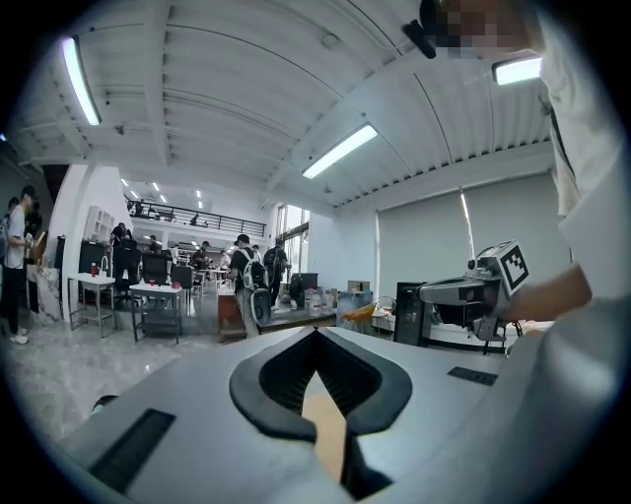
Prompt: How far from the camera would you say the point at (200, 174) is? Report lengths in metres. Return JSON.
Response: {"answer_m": 2.17}

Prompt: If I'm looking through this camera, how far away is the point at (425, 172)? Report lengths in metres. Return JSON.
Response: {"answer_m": 2.21}

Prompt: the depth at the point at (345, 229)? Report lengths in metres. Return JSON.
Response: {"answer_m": 3.94}

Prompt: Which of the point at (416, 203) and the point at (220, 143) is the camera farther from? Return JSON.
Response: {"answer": "point at (416, 203)"}

